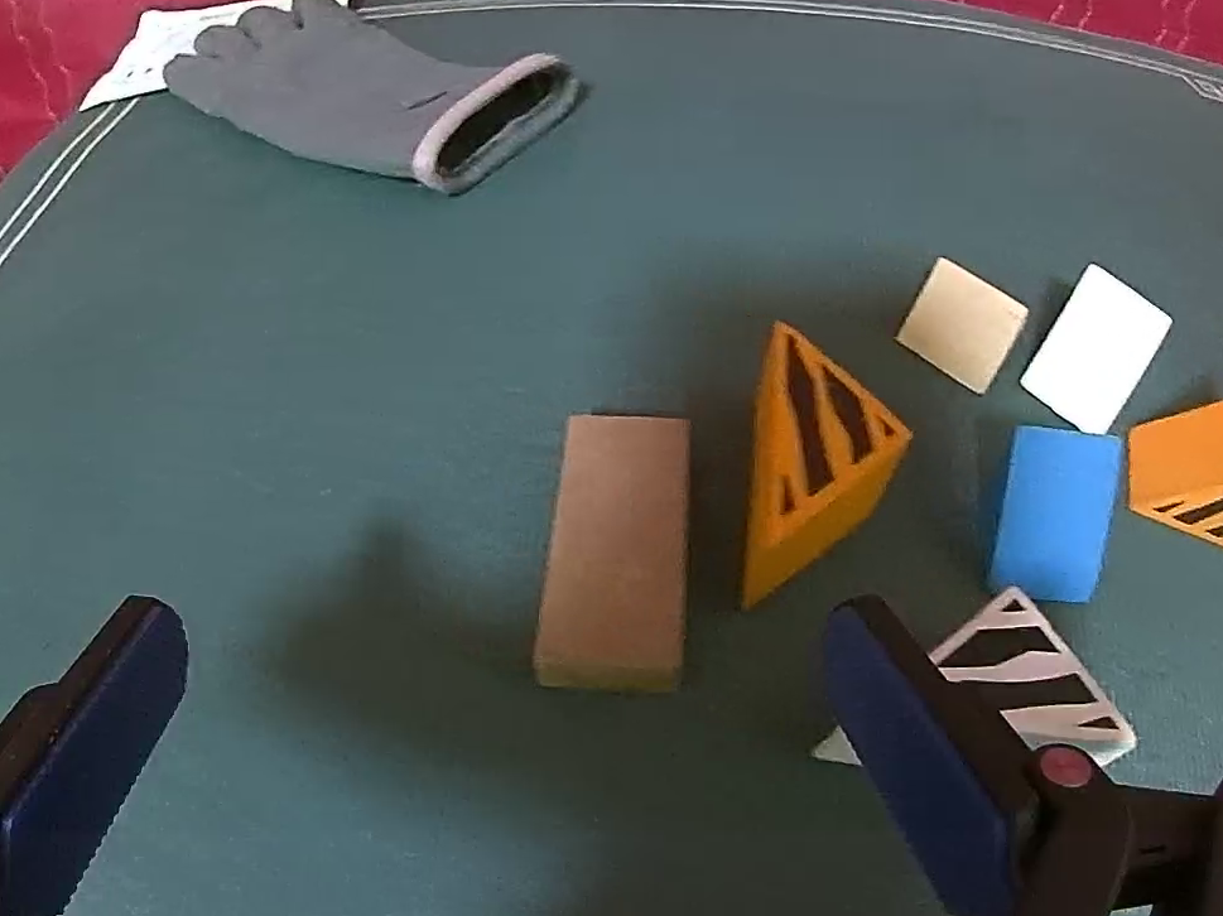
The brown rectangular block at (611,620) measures 0.027 m across.
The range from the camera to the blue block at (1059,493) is 0.137 m.
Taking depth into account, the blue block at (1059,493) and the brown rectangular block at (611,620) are 0.103 m apart.
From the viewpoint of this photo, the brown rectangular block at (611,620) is 0.138 m away.
